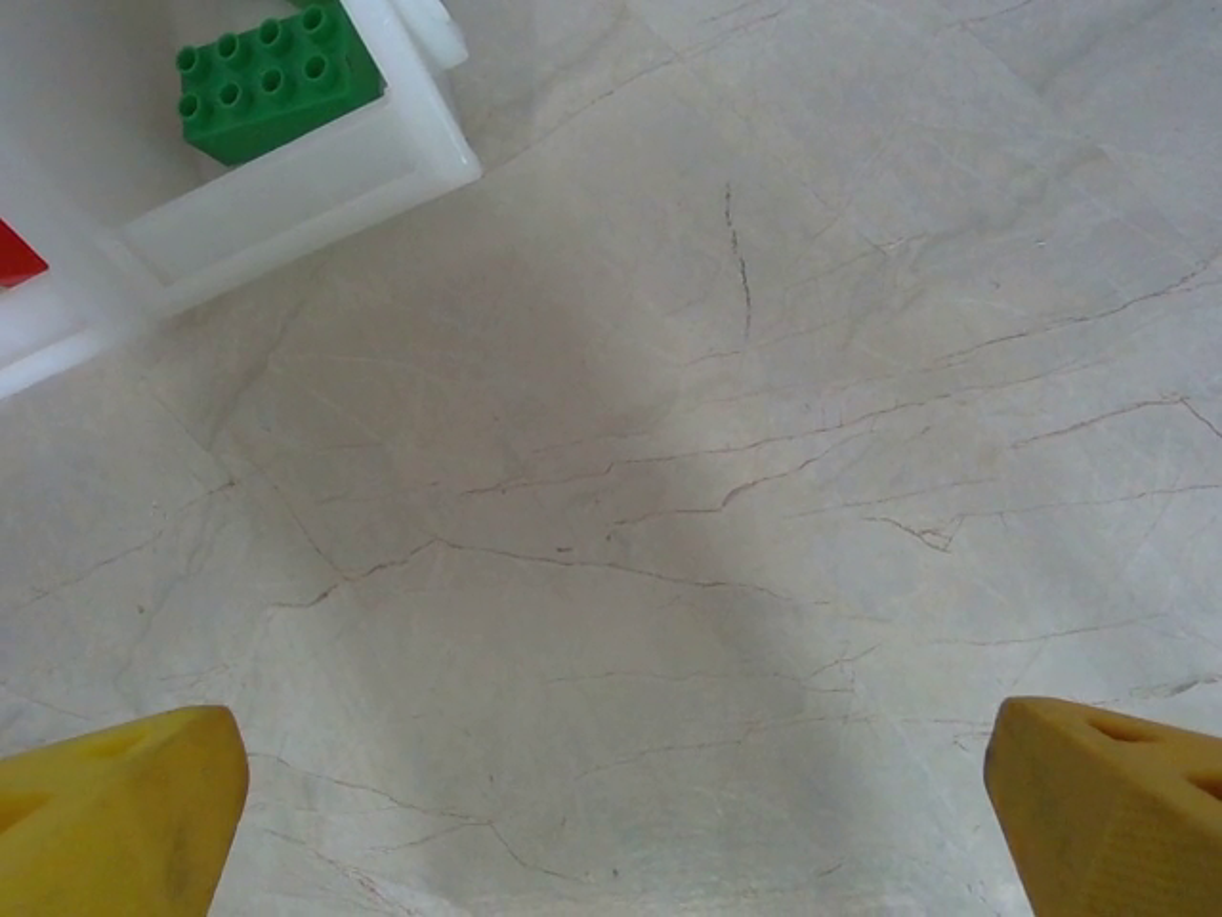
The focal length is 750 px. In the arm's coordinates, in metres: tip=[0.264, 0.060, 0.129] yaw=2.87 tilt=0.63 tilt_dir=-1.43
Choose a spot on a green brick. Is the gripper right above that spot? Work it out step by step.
Green brick: at (277, 77)
Going straight down, the gripper lands at: (732, 633)
Gap right in the image ≈ -0.135 m
Gap up in the image ≈ 0.172 m
Image right, in the arm's axes = (cos(yaw), sin(yaw)) = (cos(2.87), sin(2.87)) = (-0.963, 0.268)
Image up, in the arm's axes = (-sin(yaw), cos(yaw)) = (-0.268, -0.963)
Move = gap right × image right + gap up × image up = -0.135 × (-0.963, 0.268) + 0.172 × (-0.268, -0.963) = (0.084, -0.202) m
Target = tip + move = (0.264, 0.060) + (0.084, -0.202) = (0.348, -0.142) m
Distance to move = √(0.084² + (-0.202)²) = 0.219 m
Lined up (within 0.02 m)? 0.219 ≥ 0.02, so no
